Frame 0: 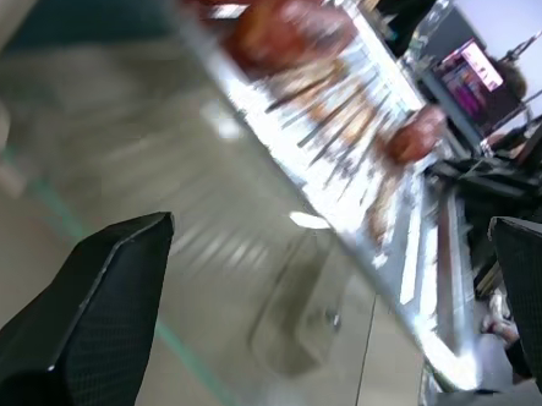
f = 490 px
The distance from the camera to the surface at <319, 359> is 22.6 cm.
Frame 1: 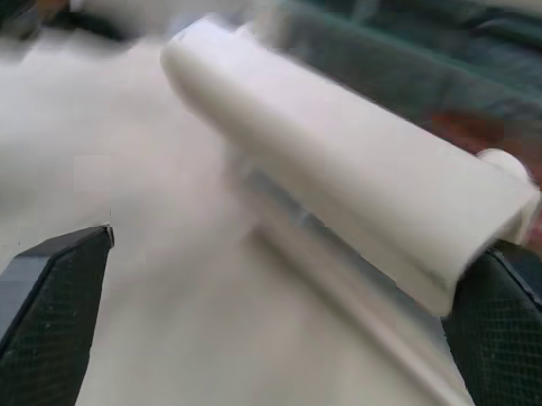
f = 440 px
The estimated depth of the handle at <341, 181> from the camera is 9.2 cm.
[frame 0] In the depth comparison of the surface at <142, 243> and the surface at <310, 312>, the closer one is the surface at <142, 243>.
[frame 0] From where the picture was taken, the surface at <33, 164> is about 16.0 cm away.
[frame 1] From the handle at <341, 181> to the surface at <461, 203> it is 2.3 cm.
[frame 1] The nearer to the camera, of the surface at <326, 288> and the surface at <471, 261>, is the surface at <471, 261>.
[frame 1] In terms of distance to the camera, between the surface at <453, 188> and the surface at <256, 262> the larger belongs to the surface at <256, 262>.
